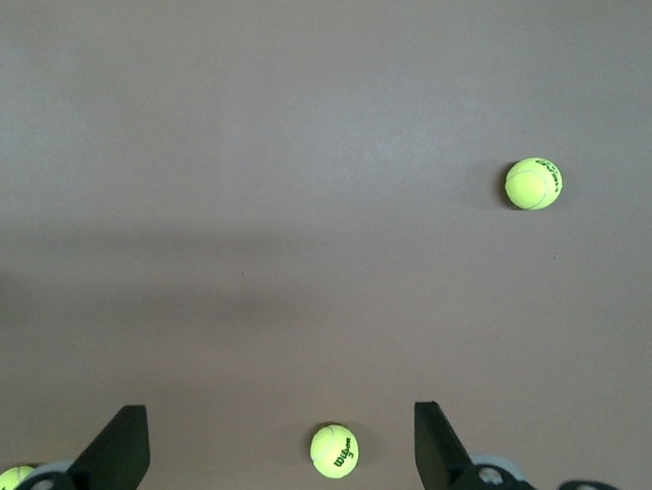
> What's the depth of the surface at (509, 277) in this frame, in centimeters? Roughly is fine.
Maybe 64cm.
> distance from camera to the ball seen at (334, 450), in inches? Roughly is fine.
Approximately 24in.
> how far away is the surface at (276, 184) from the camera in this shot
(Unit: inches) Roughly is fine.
It's 24in away.
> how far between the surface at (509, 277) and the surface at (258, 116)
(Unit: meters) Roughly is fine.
About 0.41m.
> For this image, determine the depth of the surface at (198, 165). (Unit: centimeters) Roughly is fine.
Around 60cm.
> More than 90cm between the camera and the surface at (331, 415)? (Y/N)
N
